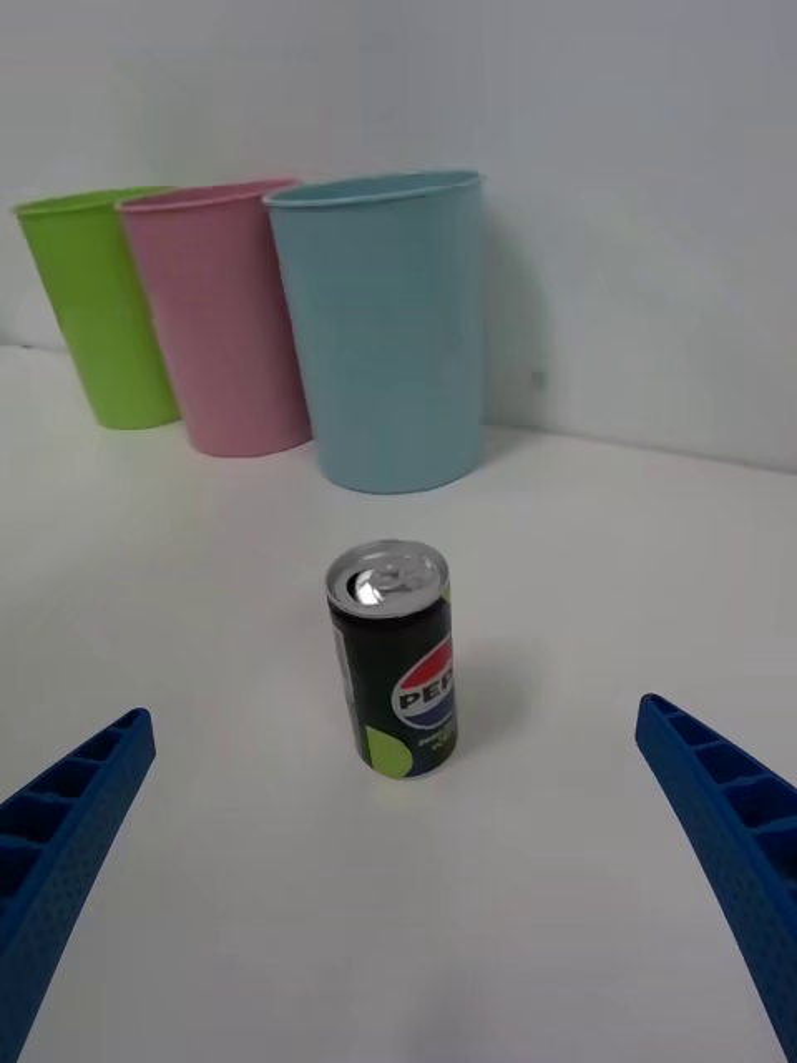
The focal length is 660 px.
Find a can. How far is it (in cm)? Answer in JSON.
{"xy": [394, 660], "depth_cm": 26.4}
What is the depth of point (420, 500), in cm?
52.2
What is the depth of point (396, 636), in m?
0.26
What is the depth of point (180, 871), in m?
0.28
